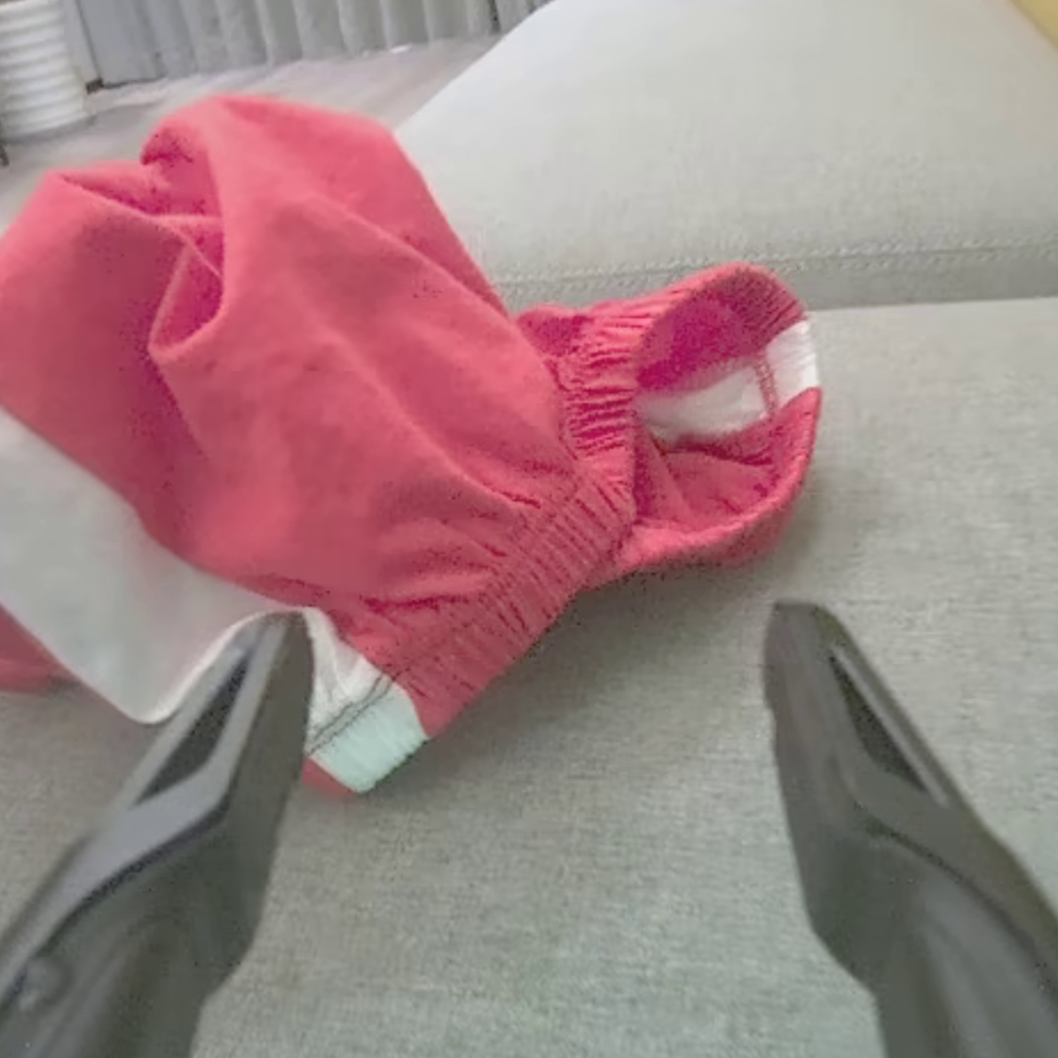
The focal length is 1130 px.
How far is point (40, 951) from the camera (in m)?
0.07
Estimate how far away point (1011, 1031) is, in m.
0.07
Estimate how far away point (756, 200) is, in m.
0.60
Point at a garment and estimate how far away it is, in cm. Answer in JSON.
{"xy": [211, 420], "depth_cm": 19.7}
